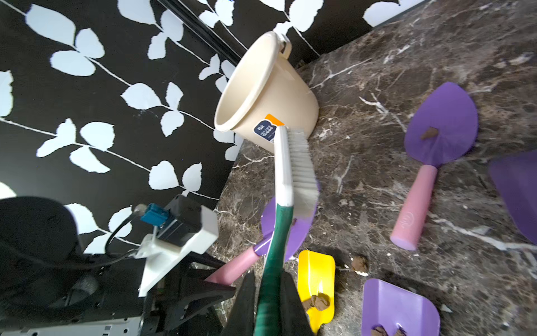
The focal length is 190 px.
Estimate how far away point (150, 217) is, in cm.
15.7
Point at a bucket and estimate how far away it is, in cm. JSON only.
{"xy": [267, 98], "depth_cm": 35.0}
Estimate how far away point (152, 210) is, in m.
0.156
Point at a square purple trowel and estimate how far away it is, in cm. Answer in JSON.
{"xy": [394, 308], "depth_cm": 21.0}
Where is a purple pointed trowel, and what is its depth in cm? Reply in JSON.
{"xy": [440, 135], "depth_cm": 24.6}
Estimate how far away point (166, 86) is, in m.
0.639
